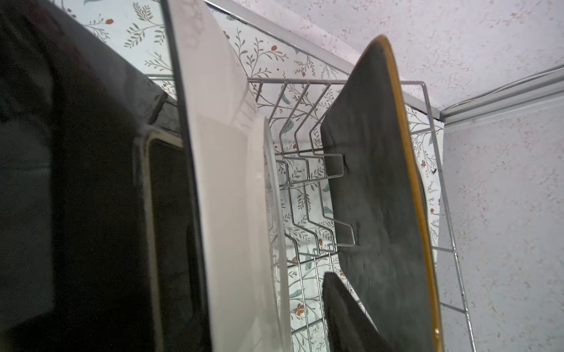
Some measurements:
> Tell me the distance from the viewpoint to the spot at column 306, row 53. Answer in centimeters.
approx. 34.9 cm
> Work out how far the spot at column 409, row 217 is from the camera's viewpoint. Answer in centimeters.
approx. 10.6 cm
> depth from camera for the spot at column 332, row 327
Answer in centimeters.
approx. 8.1 cm
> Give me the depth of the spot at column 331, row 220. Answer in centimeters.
approx. 32.5 cm
